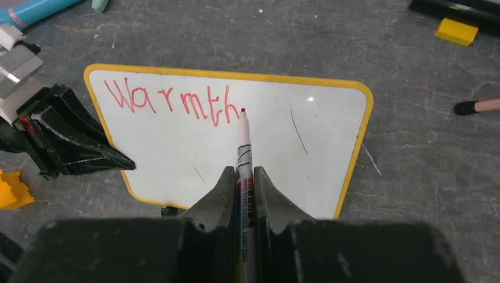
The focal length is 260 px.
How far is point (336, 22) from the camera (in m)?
0.431
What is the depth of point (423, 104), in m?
0.382
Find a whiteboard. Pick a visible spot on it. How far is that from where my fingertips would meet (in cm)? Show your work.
Where the fingertips would meet: pixel (246, 172), depth ≈ 14.9 cm
Whiteboard: pixel (169, 121), depth ≈ 28.8 cm
Ahead = object depth − fingertip depth = 28.8 − 14.9 = 13.9 cm
Right of the fingertips ≈ -8.8 cm
Down from the fingertips ≈ -4.1 cm
Distance = √(ahead² + right² + down²) = √(13.9² + (-8.8)² + (-4.1)²) = 17.0 cm
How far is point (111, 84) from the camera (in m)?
0.273
